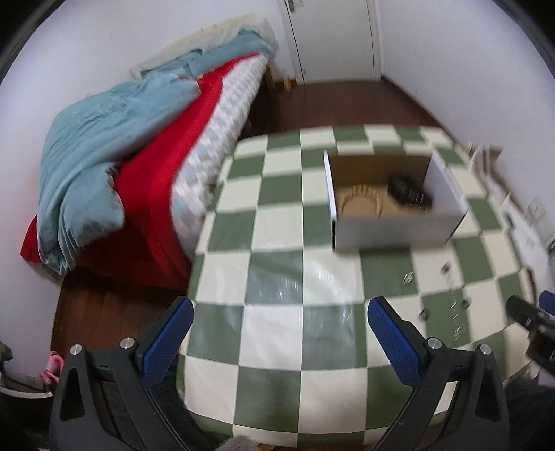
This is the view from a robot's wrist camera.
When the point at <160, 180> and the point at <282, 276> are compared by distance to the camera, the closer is the point at <282, 276>.
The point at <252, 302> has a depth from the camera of ten inches.
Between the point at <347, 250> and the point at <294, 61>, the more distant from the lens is the point at <294, 61>.
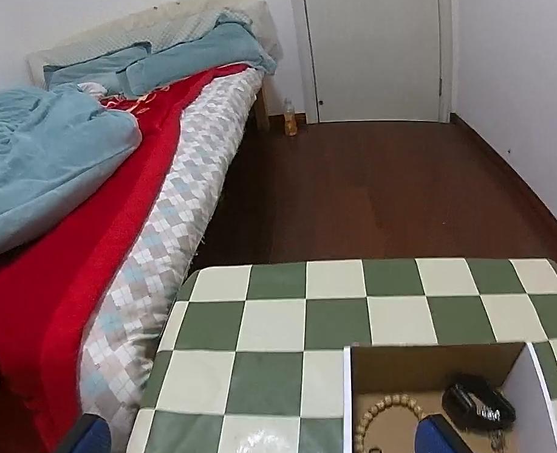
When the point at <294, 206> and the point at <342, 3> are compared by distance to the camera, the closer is the point at <294, 206>.
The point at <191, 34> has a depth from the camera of seventy-six inches.
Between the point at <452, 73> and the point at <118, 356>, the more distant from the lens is the point at <452, 73>.
